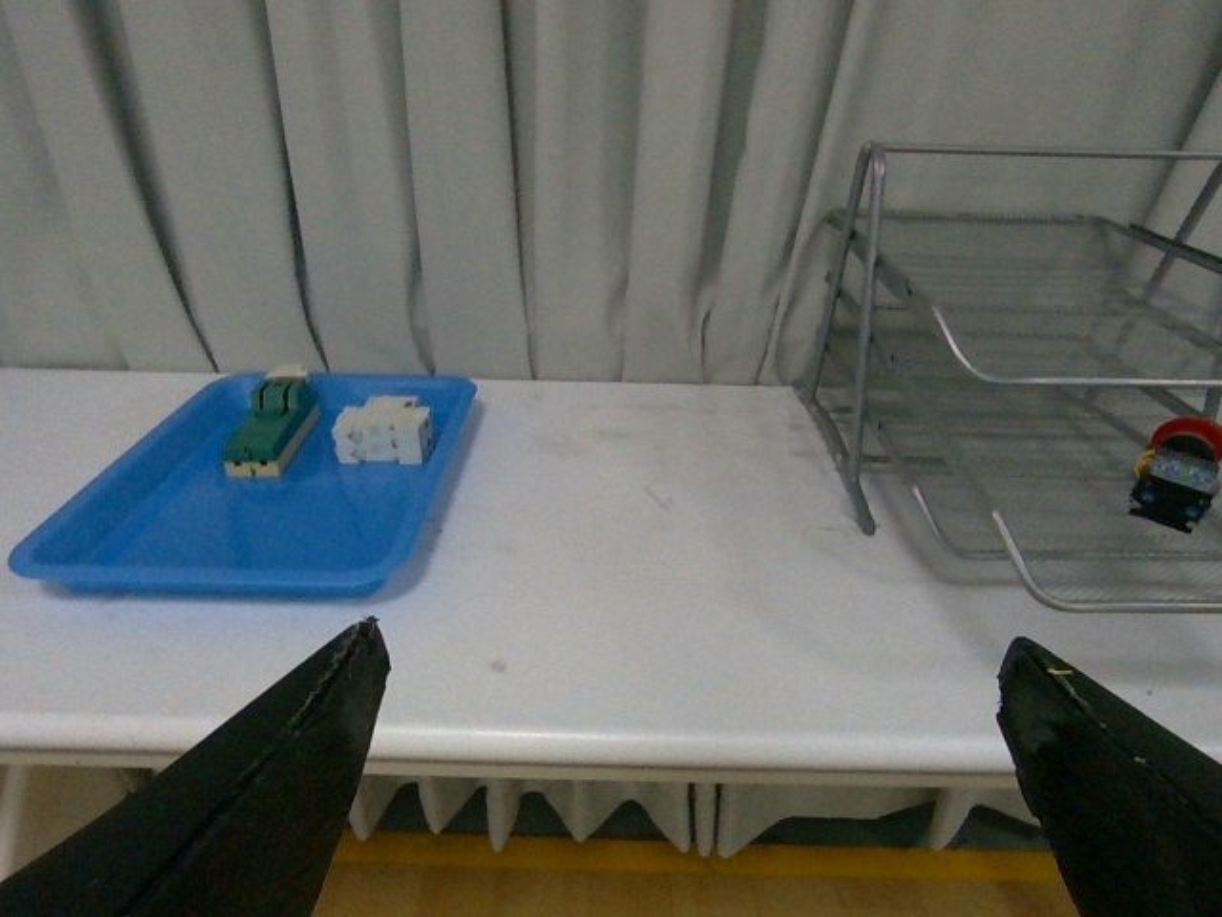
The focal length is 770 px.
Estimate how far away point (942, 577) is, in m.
0.538
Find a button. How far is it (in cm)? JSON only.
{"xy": [1173, 474], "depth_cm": 42.7}
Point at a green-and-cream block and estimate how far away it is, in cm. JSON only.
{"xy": [268, 423], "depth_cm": 66.0}
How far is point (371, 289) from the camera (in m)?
0.745
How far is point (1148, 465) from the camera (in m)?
0.437
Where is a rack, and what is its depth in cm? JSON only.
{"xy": [957, 346], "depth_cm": 46.0}
